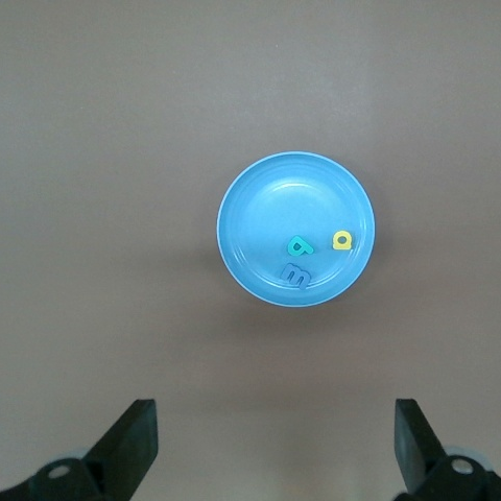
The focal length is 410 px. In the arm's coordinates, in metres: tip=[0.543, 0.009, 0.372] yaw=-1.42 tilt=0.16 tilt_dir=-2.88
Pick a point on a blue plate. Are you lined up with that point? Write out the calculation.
Blue plate: at (295, 214)
Where the gripper would land: (289, 231)
Gap right in the picture ≈ 0.010 m
Gap up in the picture ≈ 0.023 m
Picture right, in the arm's axes = (cos(yaw), sin(yaw)) = (cos(-1.42), sin(-1.42)) = (0.150, -0.989)
Picture up, in the arm's axes = (-sin(yaw), cos(yaw)) = (0.989, 0.150)
Move = gap right × picture right + gap up × picture up = 0.010 × (0.150, -0.989) + 0.023 × (0.989, 0.150) = (0.024, -0.006) m
New position = tip + move = (0.543, 0.009) + (0.024, -0.006) = (0.567, 0.003) m
Length of the move = √(0.024² + (-0.006)²) = 0.025 m
Lined up (within 0.02 m)? 0.025 ≥ 0.02, so no
